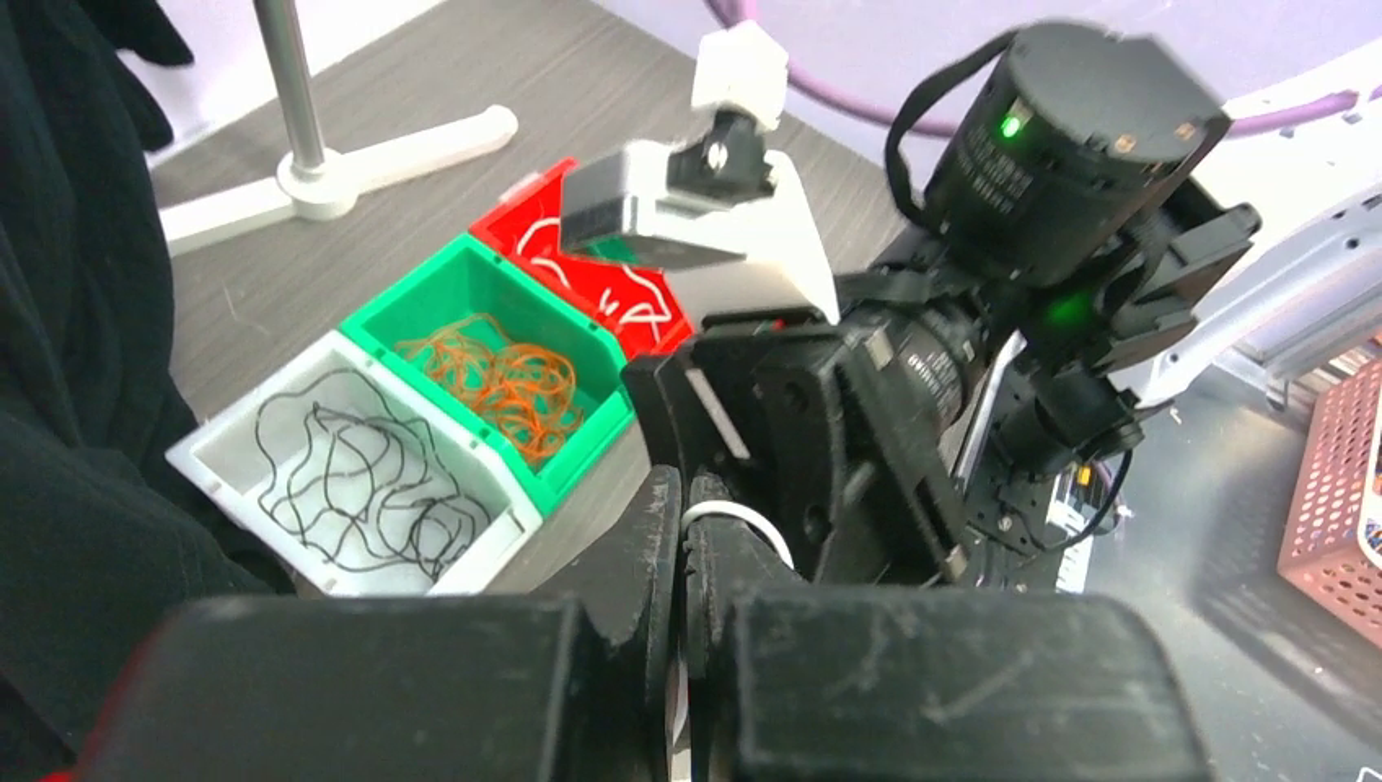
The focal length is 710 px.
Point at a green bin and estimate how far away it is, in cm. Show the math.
Pixel: (468, 284)
Opposite edges: (411, 274), (605, 450)
Apparent size = √((605 - 411)² + (450 - 274)²) = 262 px
Real size ≈ 18.4 cm
Depth = focal length · real size / apparent size = 710 · 18.4 / 262 = 49.9 cm
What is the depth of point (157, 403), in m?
0.456
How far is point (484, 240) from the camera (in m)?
0.525
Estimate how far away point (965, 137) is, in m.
0.199
